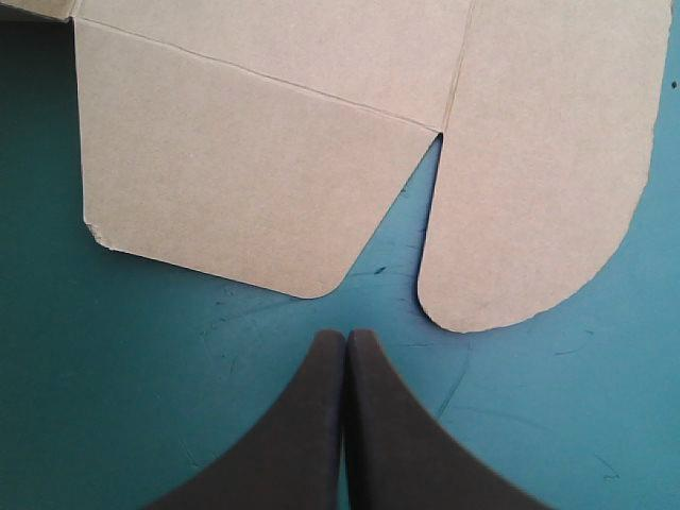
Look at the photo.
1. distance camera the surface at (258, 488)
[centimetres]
6.2
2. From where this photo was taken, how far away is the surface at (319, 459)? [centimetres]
7.0
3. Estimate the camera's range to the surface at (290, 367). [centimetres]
24.0
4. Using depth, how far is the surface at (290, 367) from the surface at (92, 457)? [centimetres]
9.6
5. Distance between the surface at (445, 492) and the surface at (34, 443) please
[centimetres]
23.8
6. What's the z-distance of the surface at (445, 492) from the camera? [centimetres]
6.3
